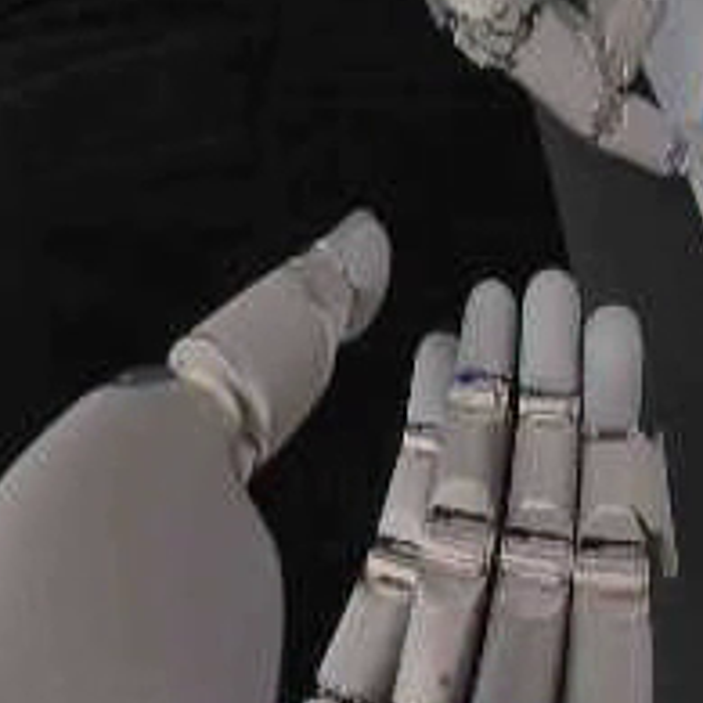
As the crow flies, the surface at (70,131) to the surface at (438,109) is 0.839 metres.
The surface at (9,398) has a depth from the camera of 0.729 metres.
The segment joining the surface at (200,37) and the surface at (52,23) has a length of 0.579 metres.
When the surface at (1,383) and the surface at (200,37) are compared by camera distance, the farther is the surface at (200,37).
